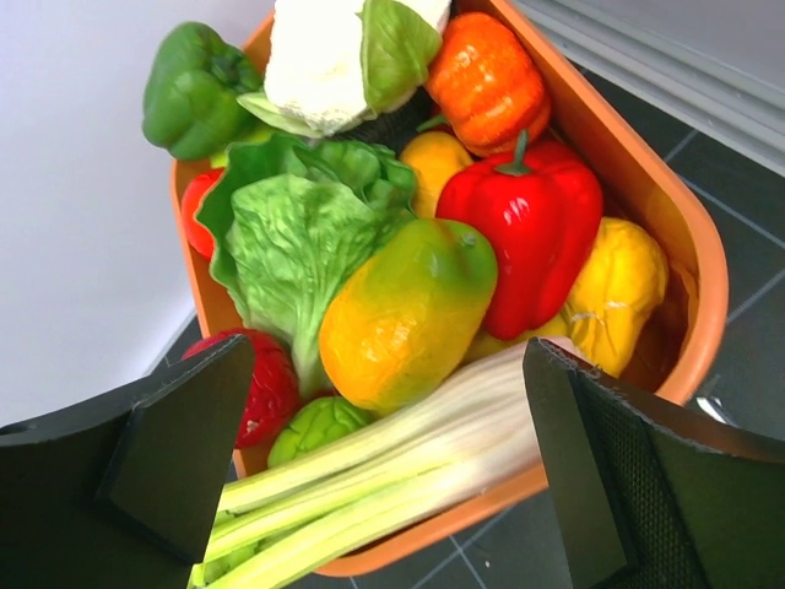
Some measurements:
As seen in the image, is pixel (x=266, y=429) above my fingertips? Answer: No
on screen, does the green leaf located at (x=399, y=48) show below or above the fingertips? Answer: Above
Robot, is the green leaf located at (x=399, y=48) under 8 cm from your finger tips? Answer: No
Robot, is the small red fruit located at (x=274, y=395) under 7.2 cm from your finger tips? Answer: No
